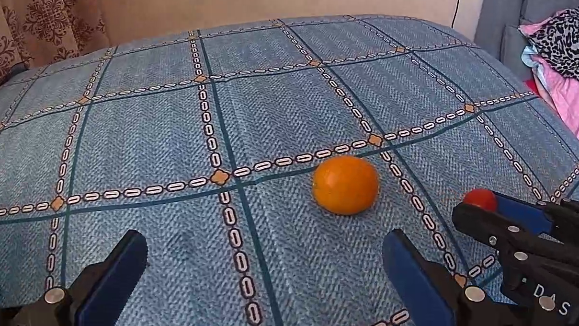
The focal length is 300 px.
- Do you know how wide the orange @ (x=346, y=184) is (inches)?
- 1.7 inches
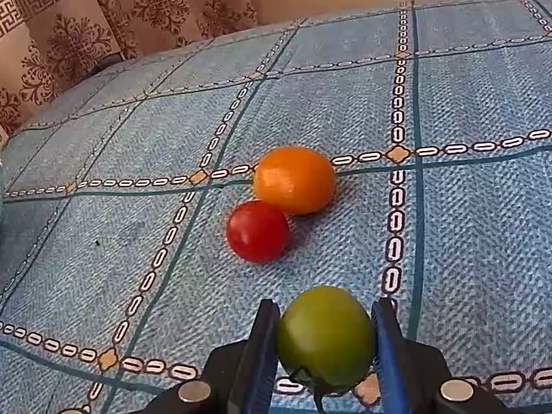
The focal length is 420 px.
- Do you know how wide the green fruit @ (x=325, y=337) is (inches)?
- 1.1 inches
